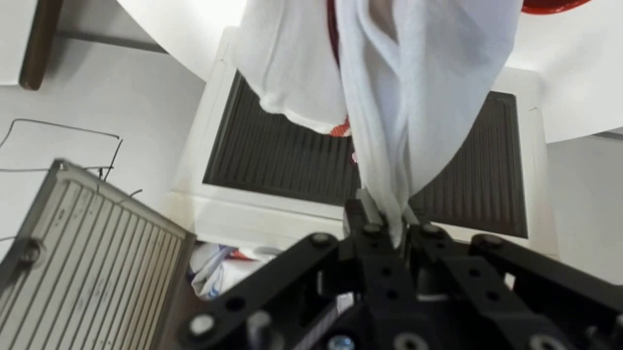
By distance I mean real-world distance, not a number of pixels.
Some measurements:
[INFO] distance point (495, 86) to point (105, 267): 50 cm
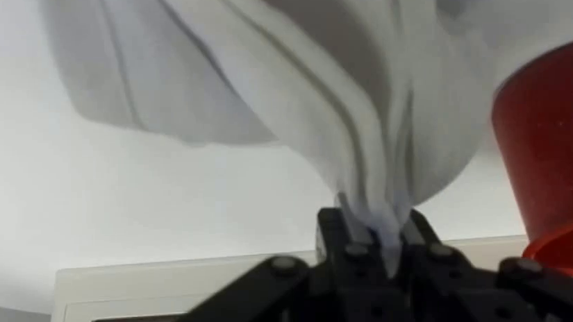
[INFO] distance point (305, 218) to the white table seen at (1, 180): 19 cm
